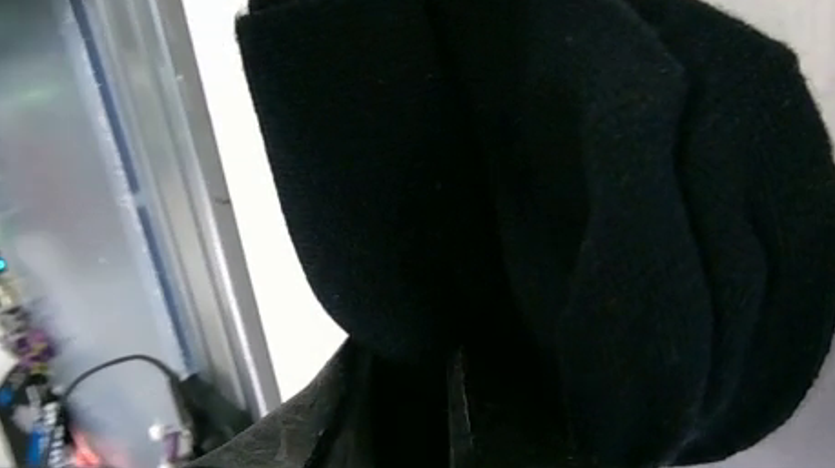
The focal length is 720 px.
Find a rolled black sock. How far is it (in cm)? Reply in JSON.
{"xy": [573, 221], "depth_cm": 10.8}
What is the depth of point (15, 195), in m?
0.519
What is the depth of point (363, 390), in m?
0.111
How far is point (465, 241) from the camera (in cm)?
12.2
